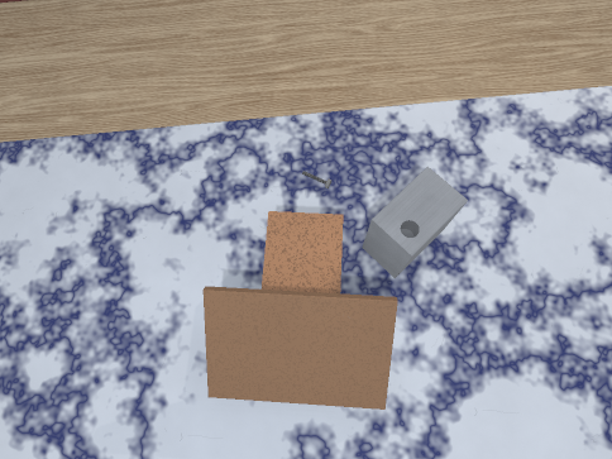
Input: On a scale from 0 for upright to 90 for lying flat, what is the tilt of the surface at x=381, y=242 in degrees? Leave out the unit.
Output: 0
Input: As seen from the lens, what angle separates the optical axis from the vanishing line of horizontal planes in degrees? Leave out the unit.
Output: 70
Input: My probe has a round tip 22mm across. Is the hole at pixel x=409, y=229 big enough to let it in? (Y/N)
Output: N
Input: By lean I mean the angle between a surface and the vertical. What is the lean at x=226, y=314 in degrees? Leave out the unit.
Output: 53
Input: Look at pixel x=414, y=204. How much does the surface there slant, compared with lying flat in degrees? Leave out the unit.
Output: 0
